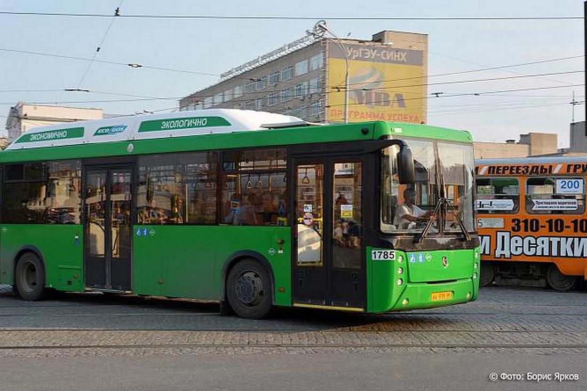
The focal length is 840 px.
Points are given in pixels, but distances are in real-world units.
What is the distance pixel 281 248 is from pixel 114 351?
3263mm

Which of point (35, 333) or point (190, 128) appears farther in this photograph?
point (190, 128)

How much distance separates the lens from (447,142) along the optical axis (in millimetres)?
12344

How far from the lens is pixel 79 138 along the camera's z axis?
16.1 m

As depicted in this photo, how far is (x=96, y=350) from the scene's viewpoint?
409 inches

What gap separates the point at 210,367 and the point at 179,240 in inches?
205

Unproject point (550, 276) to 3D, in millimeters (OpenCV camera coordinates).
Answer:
(5907, 1867, 19234)

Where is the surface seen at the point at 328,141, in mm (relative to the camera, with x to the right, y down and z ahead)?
(506, -784, 12133)

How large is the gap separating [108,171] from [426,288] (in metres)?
6.59

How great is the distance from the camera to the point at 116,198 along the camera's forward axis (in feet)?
49.8

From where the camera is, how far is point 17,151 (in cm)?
1730

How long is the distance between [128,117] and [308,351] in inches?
278

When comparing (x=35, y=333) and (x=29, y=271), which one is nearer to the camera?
(x=35, y=333)

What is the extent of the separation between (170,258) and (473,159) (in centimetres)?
529

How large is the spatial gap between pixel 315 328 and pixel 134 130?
5338 millimetres

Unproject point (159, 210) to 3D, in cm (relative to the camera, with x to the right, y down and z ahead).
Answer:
(-230, 25, 1445)

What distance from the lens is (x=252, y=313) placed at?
43.0ft

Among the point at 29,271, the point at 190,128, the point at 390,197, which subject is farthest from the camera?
the point at 29,271

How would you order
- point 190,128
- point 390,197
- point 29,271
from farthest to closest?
point 29,271
point 190,128
point 390,197

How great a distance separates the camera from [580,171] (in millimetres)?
18516

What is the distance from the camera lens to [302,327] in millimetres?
12438

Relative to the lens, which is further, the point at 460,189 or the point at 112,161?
the point at 112,161

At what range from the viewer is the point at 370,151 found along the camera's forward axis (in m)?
11.6
